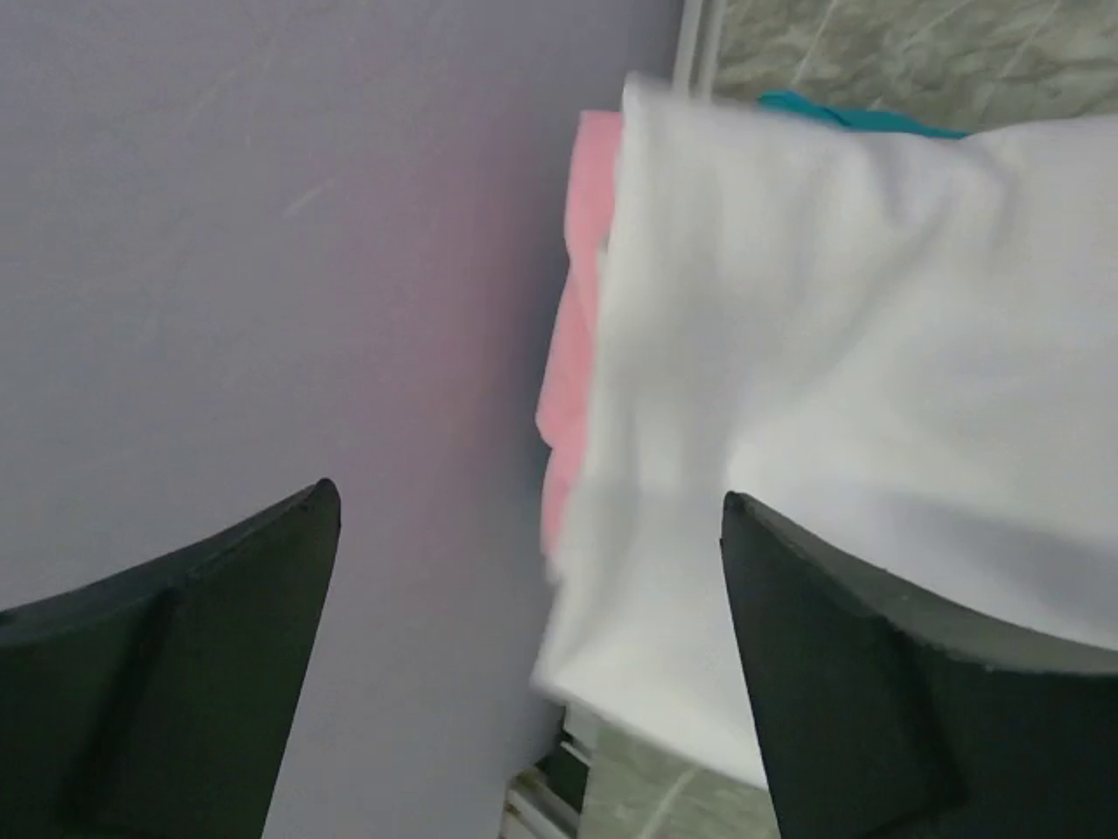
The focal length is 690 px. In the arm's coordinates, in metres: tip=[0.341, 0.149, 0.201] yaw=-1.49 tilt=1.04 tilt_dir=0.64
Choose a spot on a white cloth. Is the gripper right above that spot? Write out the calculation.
White cloth: pixel (860, 327)
Where the gripper would land: (770, 462)
Offset right in the image ≈ 0.029 m
Offset up in the image ≈ 0.045 m
Image right, in the arm's axes = (cos(yaw), sin(yaw)) = (cos(-1.49), sin(-1.49)) = (0.081, -0.997)
Image up, in the arm's axes = (-sin(yaw), cos(yaw)) = (0.997, 0.081)
Move = offset right * image right + offset up * image up = 0.029 * (0.081, -0.997) + 0.045 * (0.997, 0.081) = (0.047, -0.025) m
Target = tip + move = (0.341, 0.149) + (0.047, -0.025) = (0.388, 0.124) m
Distance to move = sqrt(0.047^2 + (-0.025)^2) = 0.053 m
Lined up (within 0.02 m)? 0.053 >= 0.02, so no
